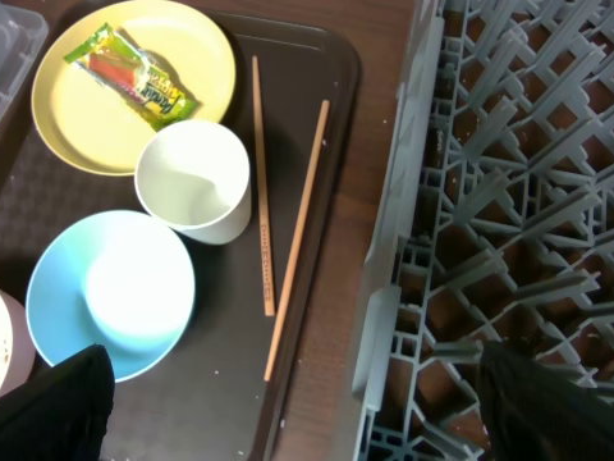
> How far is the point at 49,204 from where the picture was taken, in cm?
roughly 35.0 cm
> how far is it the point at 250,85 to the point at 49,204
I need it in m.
roughly 0.207 m
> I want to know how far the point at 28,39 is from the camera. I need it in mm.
roughly 397 mm
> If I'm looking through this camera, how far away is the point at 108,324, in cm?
roughly 31.8 cm
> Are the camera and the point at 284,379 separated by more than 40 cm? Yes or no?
no
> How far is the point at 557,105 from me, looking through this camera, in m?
roughly 0.363 m
